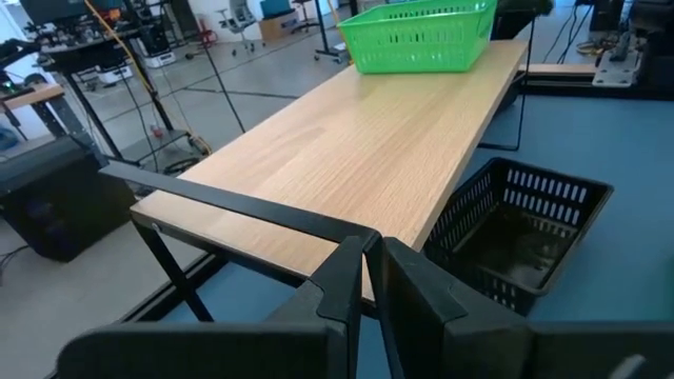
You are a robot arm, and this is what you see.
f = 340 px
**Is the black basket at (518, 215) on the left or right of the gripper as seen in the photo?**
right

**how far do I still have to push forward to be even with the black basket at (518, 215)
Use inches.**
9.6 inches

